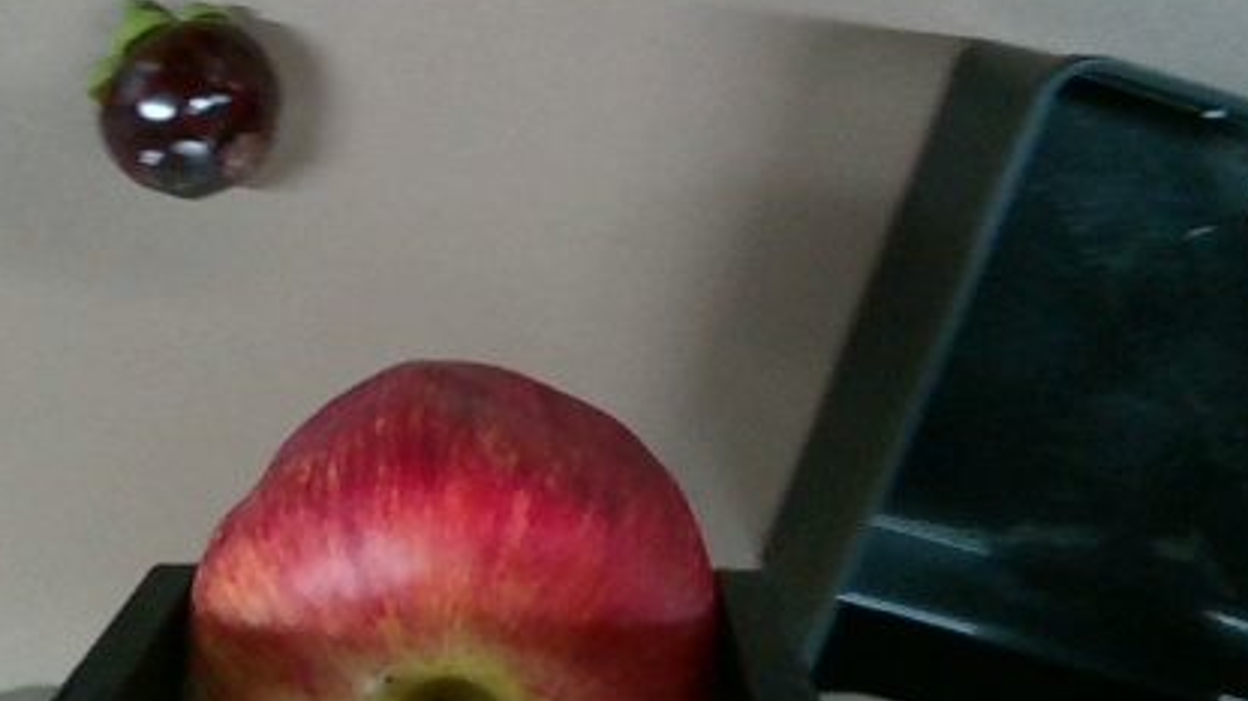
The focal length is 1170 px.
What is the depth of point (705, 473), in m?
0.451
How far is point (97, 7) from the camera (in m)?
0.415
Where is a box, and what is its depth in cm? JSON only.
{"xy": [1063, 353], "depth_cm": 42.5}
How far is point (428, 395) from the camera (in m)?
0.148
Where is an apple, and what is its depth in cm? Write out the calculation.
Pixel: (452, 648)
Edges: (190, 642), (714, 642)
Size in pixels = 714 - 190 = 524 px
Actual size ≈ 6.1 cm
Distance from the camera = focal length × actual size / size in pixels = 1170 × 6.1 / 524 = 13.6 cm
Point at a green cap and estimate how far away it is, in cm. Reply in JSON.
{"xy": [139, 25], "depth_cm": 39.9}
